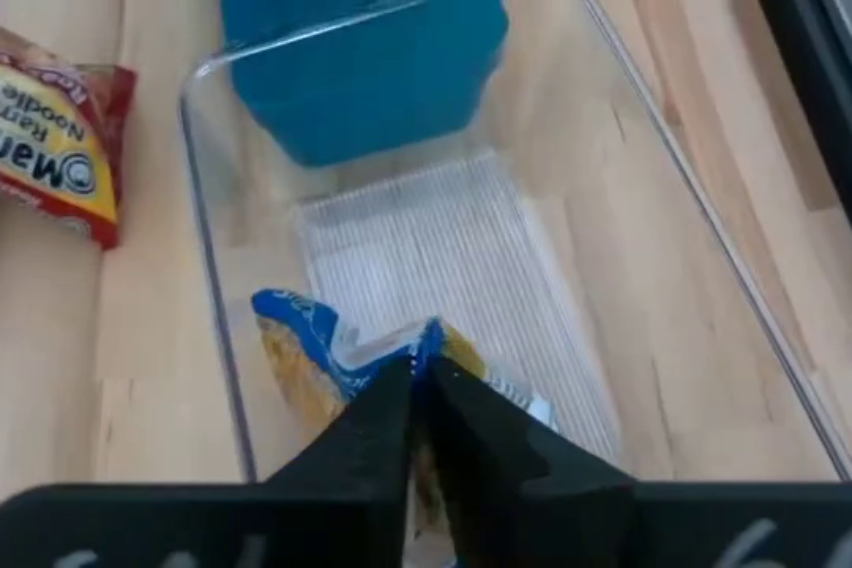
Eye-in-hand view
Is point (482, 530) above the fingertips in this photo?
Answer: no
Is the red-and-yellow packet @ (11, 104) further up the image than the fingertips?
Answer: yes
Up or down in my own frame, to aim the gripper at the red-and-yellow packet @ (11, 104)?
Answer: up
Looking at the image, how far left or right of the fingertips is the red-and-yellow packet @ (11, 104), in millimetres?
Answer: left by 174
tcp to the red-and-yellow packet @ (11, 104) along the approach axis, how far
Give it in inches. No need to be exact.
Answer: 6
